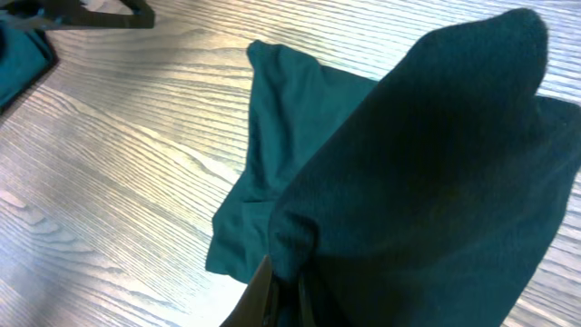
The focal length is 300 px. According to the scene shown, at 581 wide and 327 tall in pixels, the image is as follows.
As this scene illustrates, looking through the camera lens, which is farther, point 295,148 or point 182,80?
point 182,80

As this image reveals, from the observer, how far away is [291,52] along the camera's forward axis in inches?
10.23

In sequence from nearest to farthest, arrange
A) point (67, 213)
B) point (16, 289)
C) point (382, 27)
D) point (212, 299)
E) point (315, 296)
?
point (315, 296)
point (382, 27)
point (212, 299)
point (67, 213)
point (16, 289)

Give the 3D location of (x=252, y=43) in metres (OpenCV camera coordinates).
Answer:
(-0.033, -0.112, 0.277)

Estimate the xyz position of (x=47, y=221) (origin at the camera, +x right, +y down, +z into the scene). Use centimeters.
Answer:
(-31.5, 7.7, 38.2)

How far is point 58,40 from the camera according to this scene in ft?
1.219

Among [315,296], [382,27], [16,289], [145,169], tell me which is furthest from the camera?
[16,289]

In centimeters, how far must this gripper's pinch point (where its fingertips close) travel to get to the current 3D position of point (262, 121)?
18.1

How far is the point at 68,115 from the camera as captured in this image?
36.7 cm

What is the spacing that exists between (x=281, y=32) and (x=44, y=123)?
338 mm

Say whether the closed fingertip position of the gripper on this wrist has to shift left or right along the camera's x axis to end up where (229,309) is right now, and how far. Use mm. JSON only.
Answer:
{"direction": "left", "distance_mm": 58}

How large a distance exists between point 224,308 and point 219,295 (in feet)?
0.044

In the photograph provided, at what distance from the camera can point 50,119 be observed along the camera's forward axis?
37.8cm

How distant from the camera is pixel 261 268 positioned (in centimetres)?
8.0

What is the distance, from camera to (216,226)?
28.6 cm

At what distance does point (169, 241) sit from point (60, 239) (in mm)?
176

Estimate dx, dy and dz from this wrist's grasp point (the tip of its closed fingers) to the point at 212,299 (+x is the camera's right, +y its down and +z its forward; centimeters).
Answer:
(-7.6, 10.4, 20.3)

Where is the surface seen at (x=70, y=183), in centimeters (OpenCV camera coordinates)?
(-27.3, 2.7, 36.6)

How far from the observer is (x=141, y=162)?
12.89 inches

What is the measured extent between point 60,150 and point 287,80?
1.041ft

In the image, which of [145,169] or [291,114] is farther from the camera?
[145,169]

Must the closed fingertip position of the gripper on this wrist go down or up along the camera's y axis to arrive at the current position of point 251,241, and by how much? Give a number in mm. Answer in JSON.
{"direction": "down", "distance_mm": 35}

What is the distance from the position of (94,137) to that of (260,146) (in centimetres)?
22.6

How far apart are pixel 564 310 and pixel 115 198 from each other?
1.375 feet

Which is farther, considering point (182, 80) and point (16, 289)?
point (16, 289)

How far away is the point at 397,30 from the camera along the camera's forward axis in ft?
0.778

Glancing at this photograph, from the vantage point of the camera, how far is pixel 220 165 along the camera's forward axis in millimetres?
294
